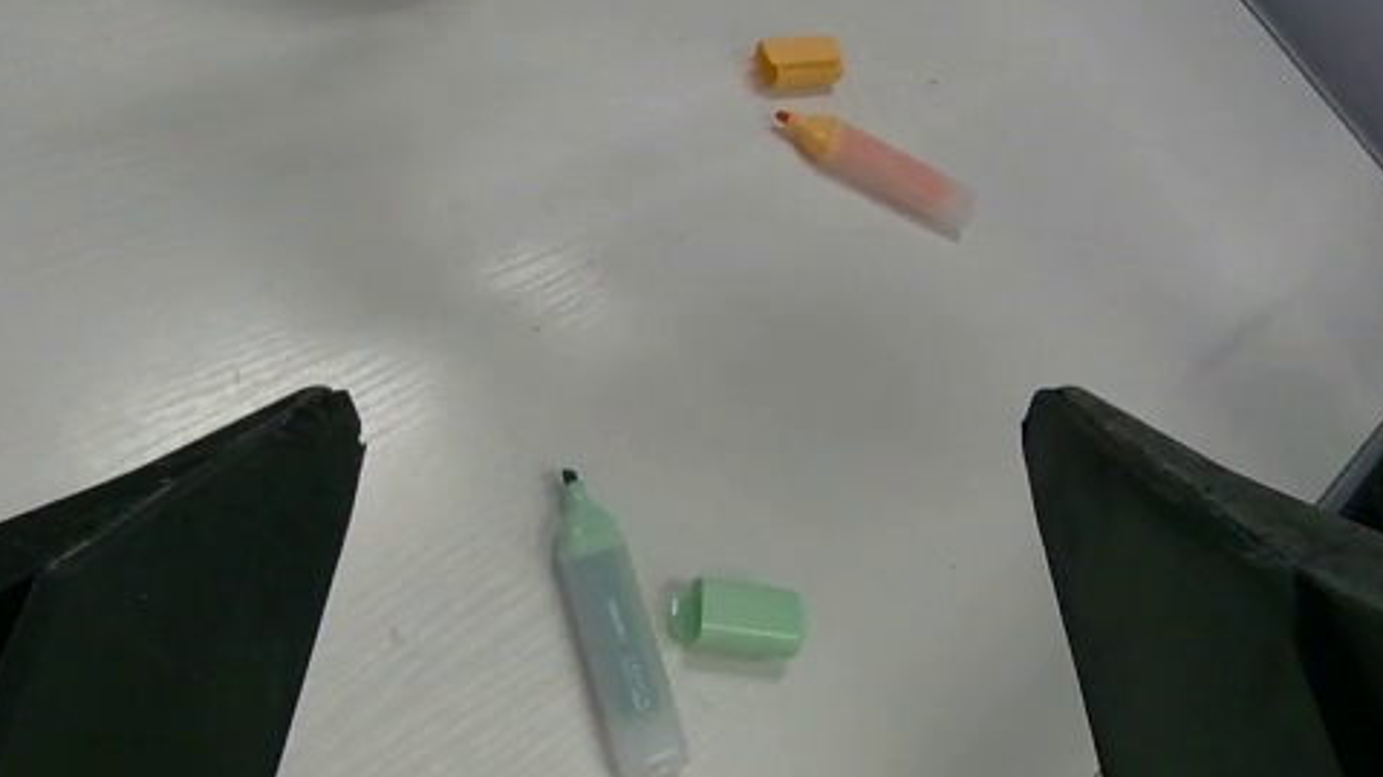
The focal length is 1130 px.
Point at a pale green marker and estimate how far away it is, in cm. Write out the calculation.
Position in the image: (613, 628)
Endpoints: (575, 637), (647, 616)
Span in the image = sqrt((647 - 575)**2 + (637 - 616)**2) = 75 px
Actual span ~ 2.4 cm
Distance = focal length * actual span / span in the image = 1130 * 2.4 / 75 = 36.2 cm
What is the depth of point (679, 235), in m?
0.461
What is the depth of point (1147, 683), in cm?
10.9
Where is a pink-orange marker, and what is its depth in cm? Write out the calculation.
Position in the image: (861, 160)
Endpoints: (778, 116), (969, 218)
Span in the image = sqrt((969 - 778)**2 + (218 - 116)**2) = 217 px
Actual span ~ 10.3 cm
Distance = focal length * actual span / span in the image = 1130 * 10.3 / 217 = 53.6 cm
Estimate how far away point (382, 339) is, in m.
0.386
